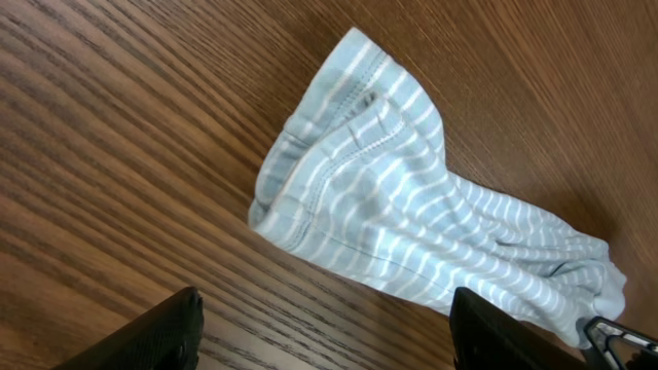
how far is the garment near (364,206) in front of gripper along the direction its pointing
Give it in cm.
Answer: 6.6 centimeters along the approach axis.
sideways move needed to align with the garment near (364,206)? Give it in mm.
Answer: 17 millimeters to the right to line up with the garment near (364,206).
